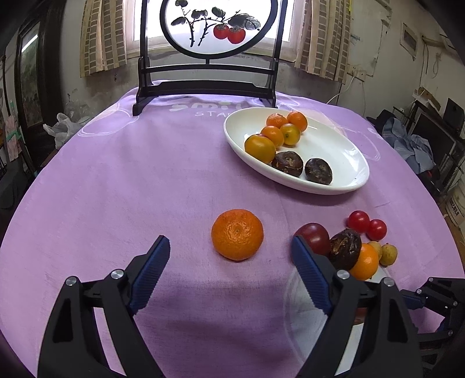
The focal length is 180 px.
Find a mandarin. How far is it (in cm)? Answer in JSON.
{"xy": [237, 234], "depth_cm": 13.8}
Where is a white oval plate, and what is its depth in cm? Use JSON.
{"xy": [343, 162], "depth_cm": 27.4}
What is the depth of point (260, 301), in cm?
12.5
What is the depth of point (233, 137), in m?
0.265
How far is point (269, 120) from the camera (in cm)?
30.8
